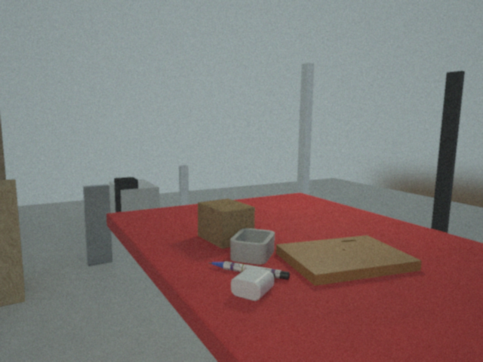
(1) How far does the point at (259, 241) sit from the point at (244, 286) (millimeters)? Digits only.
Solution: 181
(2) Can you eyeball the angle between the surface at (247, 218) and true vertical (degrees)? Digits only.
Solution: 0
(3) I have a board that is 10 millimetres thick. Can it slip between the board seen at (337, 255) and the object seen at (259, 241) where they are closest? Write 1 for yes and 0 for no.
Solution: 0
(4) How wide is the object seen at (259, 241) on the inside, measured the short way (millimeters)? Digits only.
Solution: 45
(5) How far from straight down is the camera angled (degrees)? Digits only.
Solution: 81
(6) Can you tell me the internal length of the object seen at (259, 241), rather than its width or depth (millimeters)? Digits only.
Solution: 62
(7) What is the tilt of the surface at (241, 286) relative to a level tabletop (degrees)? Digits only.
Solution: 90
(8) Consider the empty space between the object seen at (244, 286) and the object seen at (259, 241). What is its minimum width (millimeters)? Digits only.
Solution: 52
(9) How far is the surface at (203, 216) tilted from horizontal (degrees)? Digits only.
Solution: 90
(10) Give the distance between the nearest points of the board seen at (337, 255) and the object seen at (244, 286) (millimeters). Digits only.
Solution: 46
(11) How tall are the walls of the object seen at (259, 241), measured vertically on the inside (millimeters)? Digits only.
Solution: 24
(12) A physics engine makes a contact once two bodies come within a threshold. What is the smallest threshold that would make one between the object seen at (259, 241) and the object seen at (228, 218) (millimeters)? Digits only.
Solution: 6
